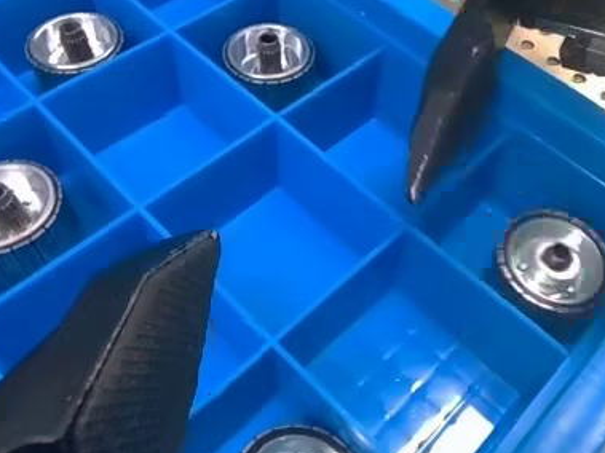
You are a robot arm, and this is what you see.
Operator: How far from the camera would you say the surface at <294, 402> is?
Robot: I'd estimate 17.5 cm.
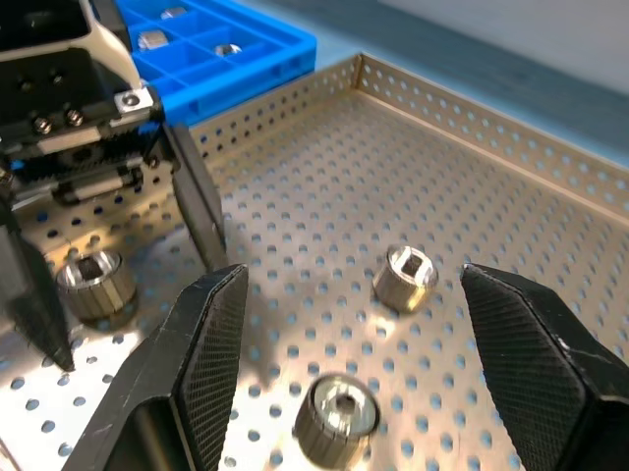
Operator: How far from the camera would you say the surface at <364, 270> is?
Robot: I'd estimate 26.1 cm.
